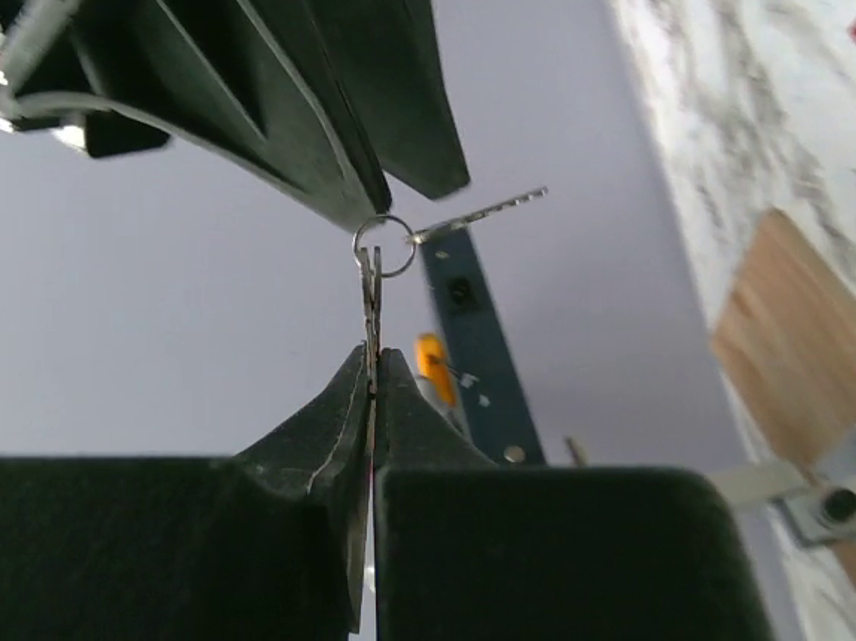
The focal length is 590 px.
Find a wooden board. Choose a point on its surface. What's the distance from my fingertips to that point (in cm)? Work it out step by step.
Where the fingertips would meet: pixel (378, 364), depth ≈ 14.9 cm
Wooden board: pixel (795, 339), depth ≈ 50.2 cm
Forward = object depth - fingertip depth = 50.2 - 14.9 = 35.3 cm
Right of the fingertips ≈ 34.7 cm
Down from the fingertips ≈ 2.4 cm
Straight-line distance = sqrt(forward^2 + right^2 + down^2) = sqrt(35.3^2 + 34.7^2 + 2.4^2) = 49.6 cm
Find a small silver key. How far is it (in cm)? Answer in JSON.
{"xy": [431, 231], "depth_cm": 47.6}
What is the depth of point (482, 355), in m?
0.406
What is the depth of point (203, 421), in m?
0.722
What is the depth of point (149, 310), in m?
0.736
